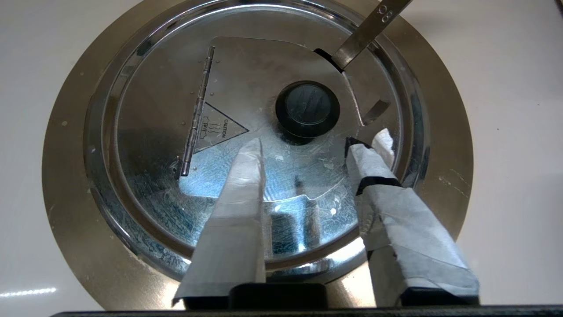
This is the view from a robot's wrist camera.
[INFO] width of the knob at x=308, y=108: 4.4 centimeters.
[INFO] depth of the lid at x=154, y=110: 19.8 centimeters.
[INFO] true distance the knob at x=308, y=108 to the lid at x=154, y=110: 10.8 centimeters.
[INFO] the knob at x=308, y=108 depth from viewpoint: 19.5 centimeters.
